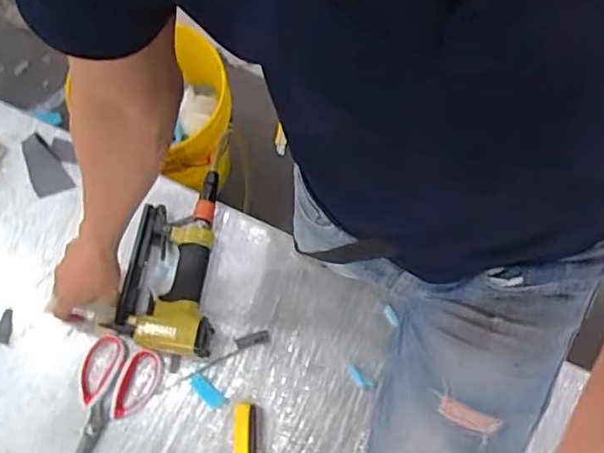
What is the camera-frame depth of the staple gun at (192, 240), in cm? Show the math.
Edges: (209, 170), (171, 354)
Physical size across the view ≈ 25.8 cm
Size in pixels = √((209 - 171)² + (354 - 170)²) = 188 px
Focal length ≈ 580 px
Distance from the camera = focal length × physical size / size in pixels = 580 × 25.8 / 188 = 79.6 cm
